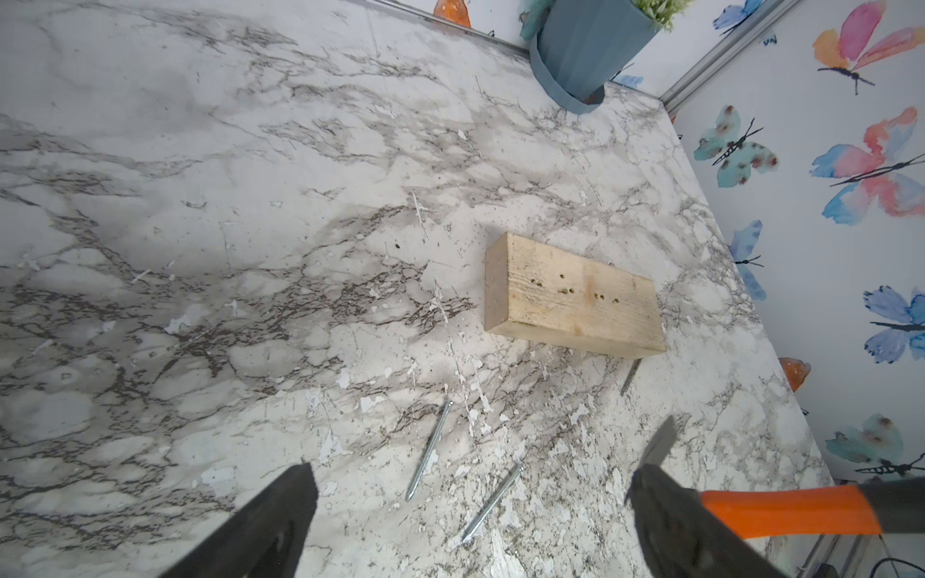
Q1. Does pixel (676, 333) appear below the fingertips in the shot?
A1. No.

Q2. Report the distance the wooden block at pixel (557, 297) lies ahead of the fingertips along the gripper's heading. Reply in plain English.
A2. Measured along the approach axis, the fingertips are short of the wooden block at pixel (557, 297) by 19.7 cm.

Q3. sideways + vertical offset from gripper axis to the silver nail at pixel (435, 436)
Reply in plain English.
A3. The alignment correction needed for the silver nail at pixel (435, 436) in gripper coordinates is 2.4 cm left and 11.1 cm down.

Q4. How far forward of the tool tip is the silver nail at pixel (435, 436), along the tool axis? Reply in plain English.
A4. The forward offset of the silver nail at pixel (435, 436) from the gripper's fingertips along the gripper's axis is 11.0 cm.

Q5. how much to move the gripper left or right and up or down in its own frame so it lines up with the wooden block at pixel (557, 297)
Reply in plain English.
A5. The in-plane displacement from the gripper axis to the wooden block at pixel (557, 297) amounts to 8.1 cm right and 4.7 cm down.

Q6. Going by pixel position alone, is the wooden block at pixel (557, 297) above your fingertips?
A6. Yes.

